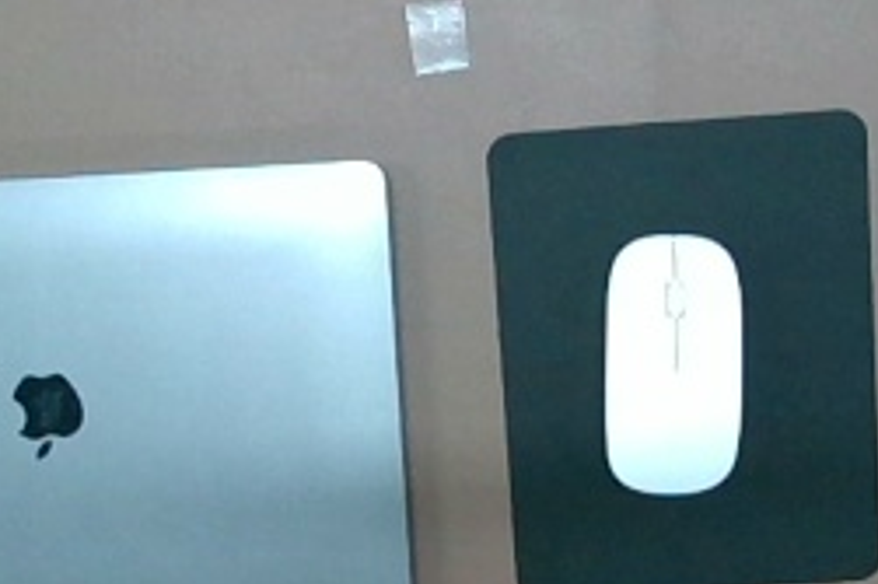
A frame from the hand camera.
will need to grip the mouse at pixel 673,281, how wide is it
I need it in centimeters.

Approximately 5.8 centimeters.

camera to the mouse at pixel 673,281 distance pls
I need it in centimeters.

Approximately 59.0 centimeters.

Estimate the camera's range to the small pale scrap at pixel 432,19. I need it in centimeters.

Approximately 57.9 centimeters.

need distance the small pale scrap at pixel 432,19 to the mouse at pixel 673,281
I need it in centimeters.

Approximately 15.3 centimeters.

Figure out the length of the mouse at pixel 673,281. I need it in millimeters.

Approximately 114 millimeters.

